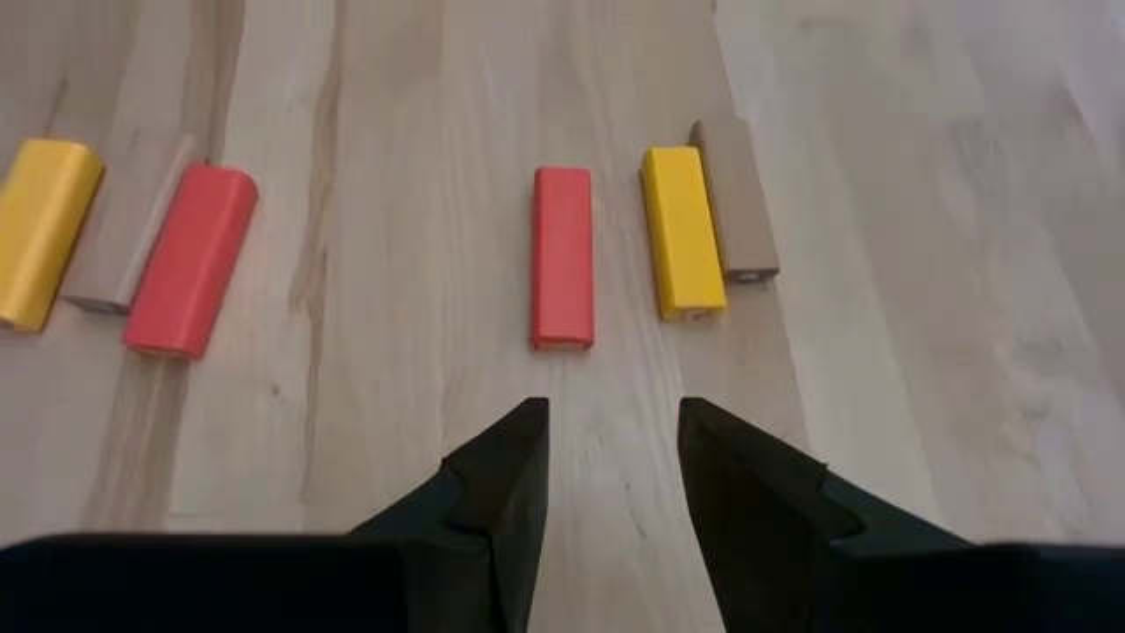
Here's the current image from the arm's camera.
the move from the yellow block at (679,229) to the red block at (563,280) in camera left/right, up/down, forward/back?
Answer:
Left: 4.7 cm, down: 2.2 cm and back: 1.2 cm.
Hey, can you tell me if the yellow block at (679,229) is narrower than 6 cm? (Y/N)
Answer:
Y.
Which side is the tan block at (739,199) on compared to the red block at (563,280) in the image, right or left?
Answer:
Right.
